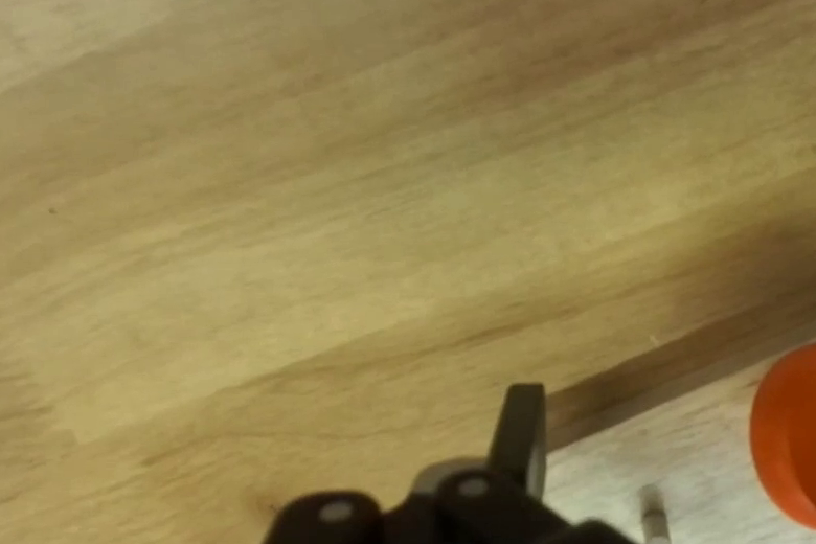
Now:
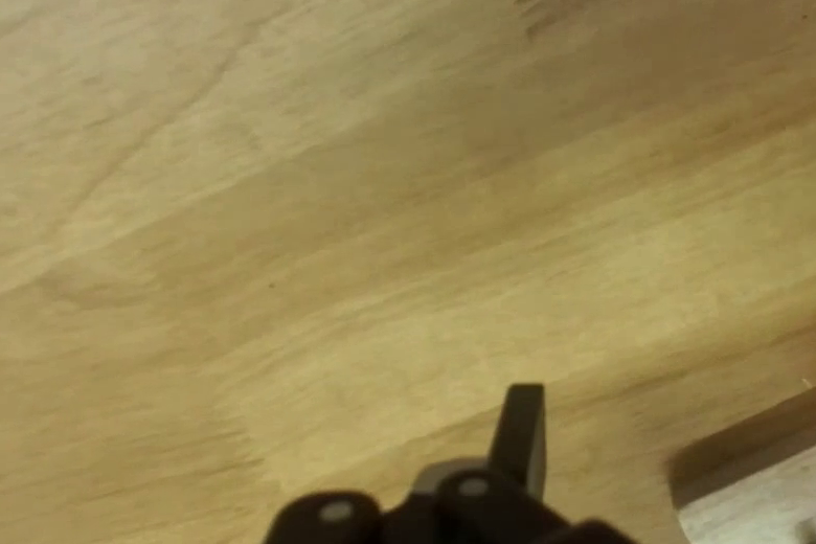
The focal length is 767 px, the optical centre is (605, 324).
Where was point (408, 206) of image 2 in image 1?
[206, 126]
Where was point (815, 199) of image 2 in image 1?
[664, 138]
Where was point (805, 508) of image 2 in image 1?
[642, 475]
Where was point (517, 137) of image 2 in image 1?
[328, 52]
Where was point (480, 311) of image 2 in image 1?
[293, 249]
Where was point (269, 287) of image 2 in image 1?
[49, 213]
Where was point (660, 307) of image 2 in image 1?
[494, 251]
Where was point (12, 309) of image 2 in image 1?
out of view
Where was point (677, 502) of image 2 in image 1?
hidden
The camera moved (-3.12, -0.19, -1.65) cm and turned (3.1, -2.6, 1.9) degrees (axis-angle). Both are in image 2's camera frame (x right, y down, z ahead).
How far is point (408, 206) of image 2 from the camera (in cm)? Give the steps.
Match in image 1: (206, 126)
Lens distortion: small
Without the rotation = (206, 126) rotated by (-3.1, 2.6, -1.9) degrees = (248, 186)
Shift in x = 248 - 408 = -160 px
Pixels from centre = 248 - 605 = -357 px
Depth = (focal length * move right - pixels from centre * move ahead) / shift = (767 * (-3.12) - (-357) * (-1.65)) / (-160) = (-2393.04 - 589.05) / (-160) = -2982.09 / (-160) = 18.6 cm
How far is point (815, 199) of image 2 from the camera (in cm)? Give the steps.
Match in image 1: (664, 138)
Lens distortion: small
Without the rotation = (664, 138) rotated by (-3.1, 2.6, -1.9) degrees = (693, 178)
Shift in x = 693 - 815 = -122 px
Pixels from centre = 693 - 605 = 88 px
Depth = (focal length * move right - pixels from centre * move ahead) / shift = (767 * (-3.12) - 88 * (-1.65)) / (-122) = (-2393.04 - (-145.2)) / (-122) = -2247.84 / (-122) = 18.4 cm
